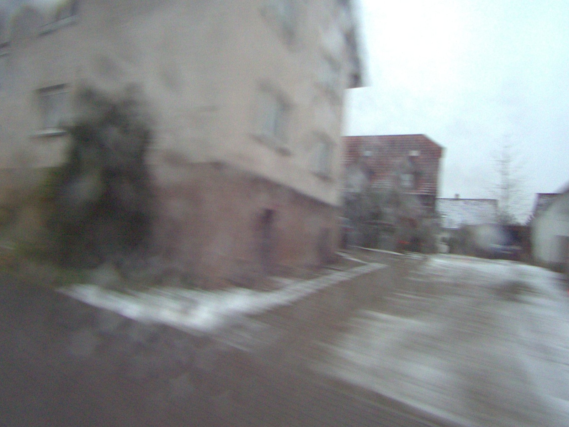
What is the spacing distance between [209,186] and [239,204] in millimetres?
902

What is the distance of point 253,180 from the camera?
8138 millimetres

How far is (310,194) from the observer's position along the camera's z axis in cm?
1175

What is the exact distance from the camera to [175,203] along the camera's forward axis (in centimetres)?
734

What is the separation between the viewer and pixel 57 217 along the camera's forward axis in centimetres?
574

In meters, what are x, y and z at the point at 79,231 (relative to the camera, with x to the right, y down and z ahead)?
(-3.27, 0.27, 5.47)

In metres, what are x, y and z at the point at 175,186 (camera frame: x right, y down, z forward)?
(-2.30, -0.55, 7.37)

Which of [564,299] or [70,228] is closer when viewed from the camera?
[70,228]

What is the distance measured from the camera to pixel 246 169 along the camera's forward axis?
7936 millimetres

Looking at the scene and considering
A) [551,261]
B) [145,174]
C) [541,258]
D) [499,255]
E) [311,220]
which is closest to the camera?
[145,174]

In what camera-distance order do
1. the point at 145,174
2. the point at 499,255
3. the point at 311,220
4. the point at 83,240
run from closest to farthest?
the point at 83,240 → the point at 145,174 → the point at 311,220 → the point at 499,255

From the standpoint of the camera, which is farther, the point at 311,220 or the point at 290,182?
the point at 311,220

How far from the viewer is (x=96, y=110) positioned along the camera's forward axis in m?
5.59

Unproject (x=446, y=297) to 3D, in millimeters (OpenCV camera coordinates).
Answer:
(3832, 1926, 8421)

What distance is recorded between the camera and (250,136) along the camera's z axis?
808 centimetres

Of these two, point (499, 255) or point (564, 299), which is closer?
point (564, 299)

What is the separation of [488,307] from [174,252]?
682 centimetres

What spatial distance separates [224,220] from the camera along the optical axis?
7.12 metres

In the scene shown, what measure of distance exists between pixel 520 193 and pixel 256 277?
29469 millimetres

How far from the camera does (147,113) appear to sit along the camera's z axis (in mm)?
6163

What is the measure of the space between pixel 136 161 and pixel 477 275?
11845mm

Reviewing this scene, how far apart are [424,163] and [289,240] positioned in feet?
71.3

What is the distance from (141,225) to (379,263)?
10.7m
